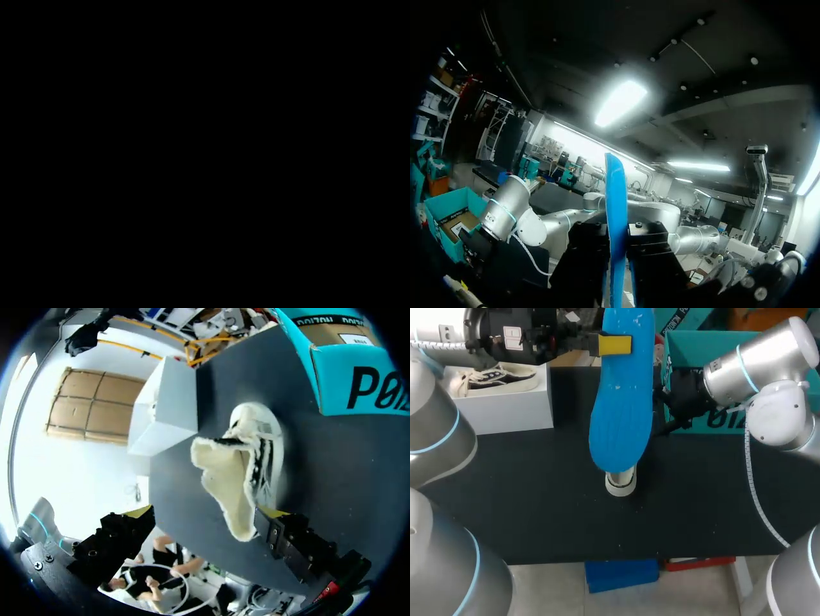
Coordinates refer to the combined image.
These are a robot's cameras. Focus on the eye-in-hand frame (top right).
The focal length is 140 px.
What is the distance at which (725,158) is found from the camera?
3.094 metres

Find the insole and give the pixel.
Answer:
[615, 225]

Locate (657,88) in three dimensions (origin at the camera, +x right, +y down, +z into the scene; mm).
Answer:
(628, -1267, 2129)

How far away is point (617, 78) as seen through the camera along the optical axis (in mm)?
2286

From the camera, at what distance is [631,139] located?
209.01 inches

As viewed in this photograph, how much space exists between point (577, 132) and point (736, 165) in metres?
5.988

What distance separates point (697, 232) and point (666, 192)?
18.290 feet

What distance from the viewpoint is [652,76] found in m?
1.880

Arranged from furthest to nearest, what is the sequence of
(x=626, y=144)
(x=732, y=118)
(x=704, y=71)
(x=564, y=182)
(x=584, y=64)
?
(x=626, y=144) → (x=564, y=182) → (x=584, y=64) → (x=732, y=118) → (x=704, y=71)

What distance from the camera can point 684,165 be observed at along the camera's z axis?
11.381ft

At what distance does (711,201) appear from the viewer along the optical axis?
16.977 feet

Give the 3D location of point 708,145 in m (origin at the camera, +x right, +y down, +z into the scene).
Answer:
(2.307, -0.389, 3.083)

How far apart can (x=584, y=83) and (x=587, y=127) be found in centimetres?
226.2

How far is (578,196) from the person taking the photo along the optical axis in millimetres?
2130

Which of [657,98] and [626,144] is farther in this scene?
[626,144]

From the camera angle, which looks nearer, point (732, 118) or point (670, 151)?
point (732, 118)

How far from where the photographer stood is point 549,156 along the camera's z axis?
5.022m

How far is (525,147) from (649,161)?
481.3 centimetres
